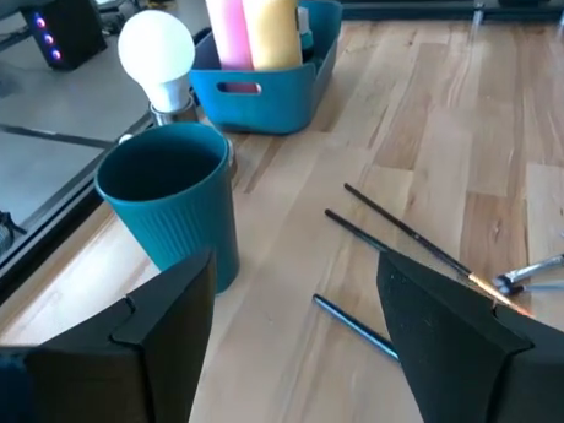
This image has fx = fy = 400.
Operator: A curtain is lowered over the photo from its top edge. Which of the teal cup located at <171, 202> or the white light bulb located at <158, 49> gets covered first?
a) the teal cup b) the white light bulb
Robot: b
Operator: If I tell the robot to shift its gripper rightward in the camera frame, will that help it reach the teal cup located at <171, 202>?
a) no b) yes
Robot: a
